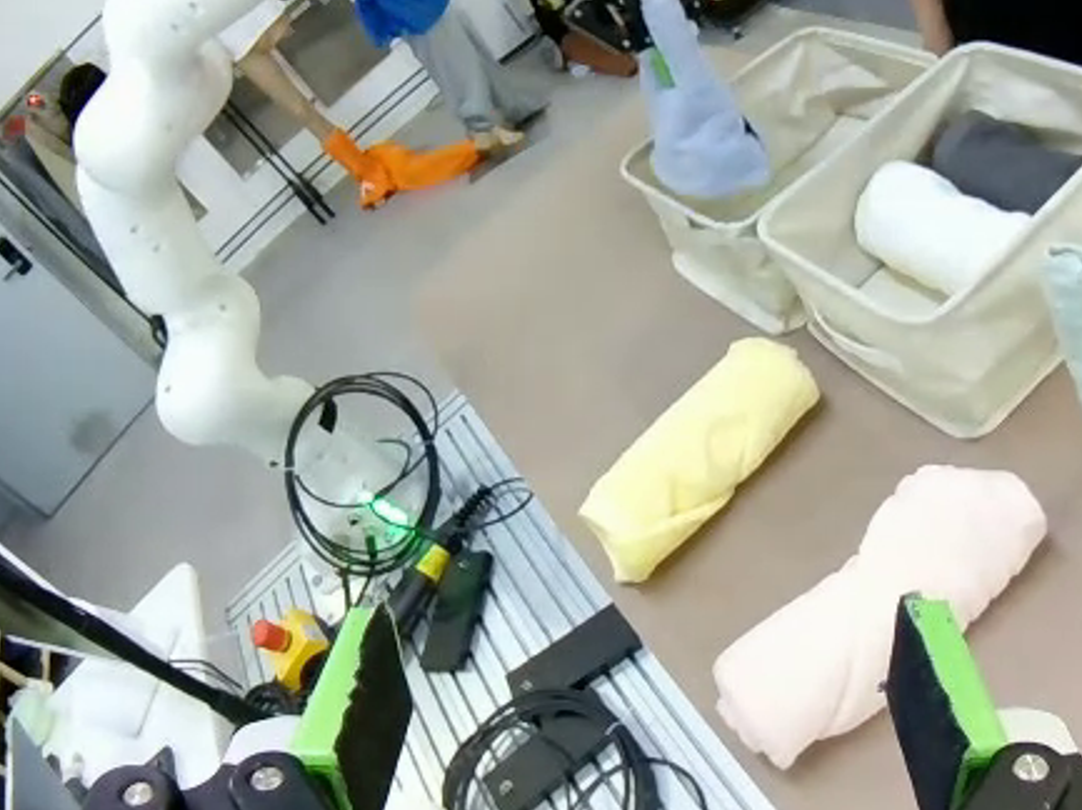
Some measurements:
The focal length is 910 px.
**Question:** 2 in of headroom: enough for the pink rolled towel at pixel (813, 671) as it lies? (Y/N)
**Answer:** N

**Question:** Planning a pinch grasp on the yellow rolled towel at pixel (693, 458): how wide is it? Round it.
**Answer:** It's about 3 in across.

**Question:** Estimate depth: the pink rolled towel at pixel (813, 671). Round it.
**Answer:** The pink rolled towel at pixel (813, 671) sits about 21 in away.

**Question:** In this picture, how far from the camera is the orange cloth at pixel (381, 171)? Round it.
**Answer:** About 153 in.

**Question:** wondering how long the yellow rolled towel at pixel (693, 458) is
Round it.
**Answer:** That's around 8 in.

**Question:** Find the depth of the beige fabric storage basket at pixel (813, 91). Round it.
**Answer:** About 38 in.

